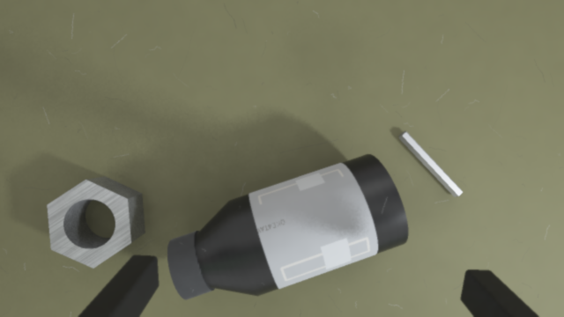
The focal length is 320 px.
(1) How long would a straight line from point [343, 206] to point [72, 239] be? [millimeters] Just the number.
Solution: 134
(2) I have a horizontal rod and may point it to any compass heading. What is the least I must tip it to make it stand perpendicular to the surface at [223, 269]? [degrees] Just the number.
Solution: 62
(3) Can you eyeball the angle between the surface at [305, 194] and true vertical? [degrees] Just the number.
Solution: 42
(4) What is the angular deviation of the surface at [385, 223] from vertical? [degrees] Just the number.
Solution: 79
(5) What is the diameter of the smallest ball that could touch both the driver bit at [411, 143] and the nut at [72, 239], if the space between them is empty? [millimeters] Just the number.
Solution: 150
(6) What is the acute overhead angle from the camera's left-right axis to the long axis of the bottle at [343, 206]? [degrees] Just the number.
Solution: 18
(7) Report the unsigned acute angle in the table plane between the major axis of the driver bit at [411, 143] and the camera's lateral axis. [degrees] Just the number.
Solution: 46
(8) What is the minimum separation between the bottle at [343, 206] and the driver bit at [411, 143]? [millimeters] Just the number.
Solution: 28
